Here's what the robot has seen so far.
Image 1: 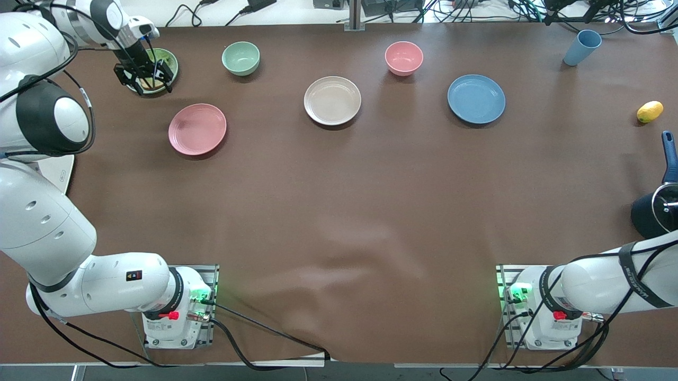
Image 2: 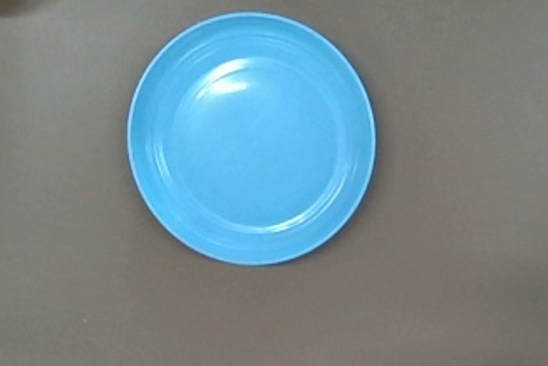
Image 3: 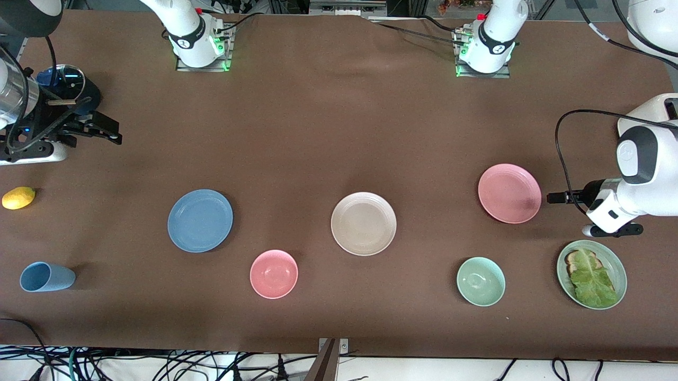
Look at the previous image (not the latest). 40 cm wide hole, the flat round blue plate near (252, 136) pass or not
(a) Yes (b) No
(a) Yes
